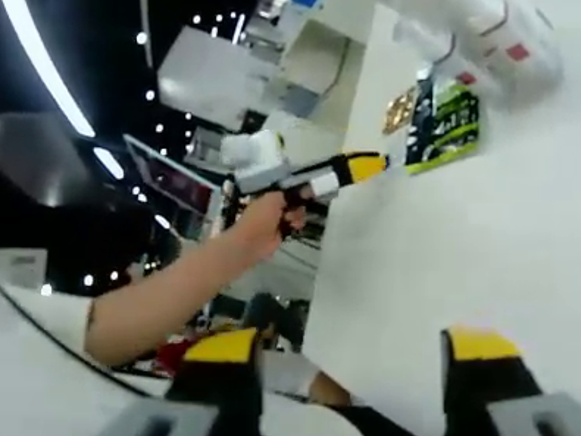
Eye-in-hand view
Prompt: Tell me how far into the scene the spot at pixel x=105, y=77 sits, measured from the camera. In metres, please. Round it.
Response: Depth: 3.04 m.

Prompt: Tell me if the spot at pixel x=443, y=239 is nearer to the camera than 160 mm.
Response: No

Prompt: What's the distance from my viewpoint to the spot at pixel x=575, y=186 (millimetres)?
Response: Its depth is about 137 mm.

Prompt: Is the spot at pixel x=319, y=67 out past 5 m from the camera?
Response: No

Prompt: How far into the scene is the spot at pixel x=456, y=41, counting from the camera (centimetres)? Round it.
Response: About 18 cm.

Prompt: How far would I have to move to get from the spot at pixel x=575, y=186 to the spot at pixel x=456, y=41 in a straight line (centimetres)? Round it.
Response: I get 14 cm.

